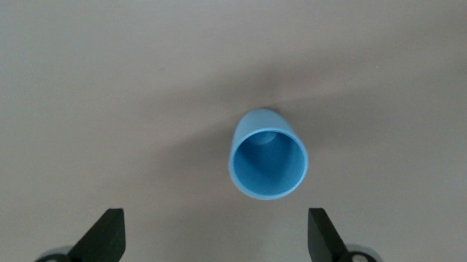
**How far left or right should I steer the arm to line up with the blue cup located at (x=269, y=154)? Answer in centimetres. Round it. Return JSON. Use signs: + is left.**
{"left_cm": -5}

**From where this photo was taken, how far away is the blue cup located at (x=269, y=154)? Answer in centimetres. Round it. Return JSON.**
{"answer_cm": 40}

